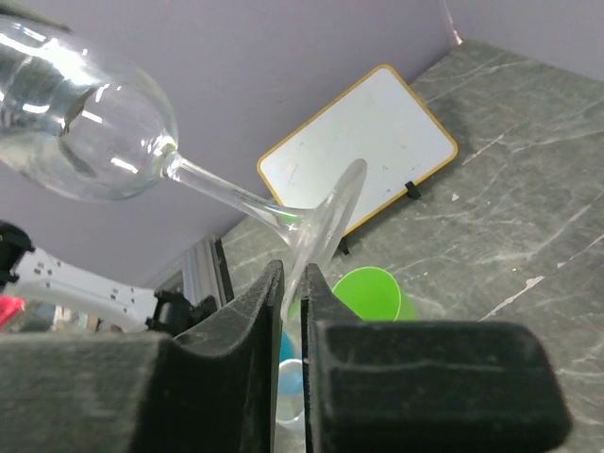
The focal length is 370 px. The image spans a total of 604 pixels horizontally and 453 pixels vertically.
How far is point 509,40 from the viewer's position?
0.67m

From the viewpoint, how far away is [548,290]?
434mm

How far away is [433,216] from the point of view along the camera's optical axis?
0.58 metres

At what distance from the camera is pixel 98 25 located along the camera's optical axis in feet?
1.96

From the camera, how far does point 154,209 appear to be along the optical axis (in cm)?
83.1

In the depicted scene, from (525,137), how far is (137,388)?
655 mm

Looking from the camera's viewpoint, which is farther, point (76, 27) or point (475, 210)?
point (76, 27)

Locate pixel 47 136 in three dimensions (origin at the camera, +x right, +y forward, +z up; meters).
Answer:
(-0.117, 0.164, 0.039)

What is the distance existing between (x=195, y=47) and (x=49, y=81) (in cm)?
57.1

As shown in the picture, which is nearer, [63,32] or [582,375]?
[63,32]

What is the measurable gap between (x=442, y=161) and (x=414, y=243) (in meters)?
0.14

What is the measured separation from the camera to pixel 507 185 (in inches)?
21.25

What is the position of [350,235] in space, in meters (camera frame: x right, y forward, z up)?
(0.073, 0.655, -0.021)

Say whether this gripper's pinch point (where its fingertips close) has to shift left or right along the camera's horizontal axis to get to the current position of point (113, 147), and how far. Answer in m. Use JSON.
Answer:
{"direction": "left", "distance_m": 0.086}

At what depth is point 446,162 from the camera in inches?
23.48

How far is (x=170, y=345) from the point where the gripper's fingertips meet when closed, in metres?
0.11

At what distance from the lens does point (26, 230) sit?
0.76 metres

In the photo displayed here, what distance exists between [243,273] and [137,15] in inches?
19.57

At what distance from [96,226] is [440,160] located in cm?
71.8

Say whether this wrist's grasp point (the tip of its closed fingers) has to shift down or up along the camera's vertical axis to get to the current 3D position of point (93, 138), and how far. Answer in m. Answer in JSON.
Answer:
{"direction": "up", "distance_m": 0.055}

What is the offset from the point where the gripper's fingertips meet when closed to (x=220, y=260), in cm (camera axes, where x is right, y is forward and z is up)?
(-19.7, 68.9, -6.7)

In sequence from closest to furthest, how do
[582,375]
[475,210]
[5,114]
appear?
[5,114] → [582,375] → [475,210]

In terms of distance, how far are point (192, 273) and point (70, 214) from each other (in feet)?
0.92

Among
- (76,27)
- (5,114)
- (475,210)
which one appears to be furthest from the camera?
(76,27)

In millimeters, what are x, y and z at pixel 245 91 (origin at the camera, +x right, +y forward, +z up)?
(-126, 737, 264)

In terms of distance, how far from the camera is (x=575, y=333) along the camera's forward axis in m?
0.40

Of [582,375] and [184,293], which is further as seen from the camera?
[184,293]
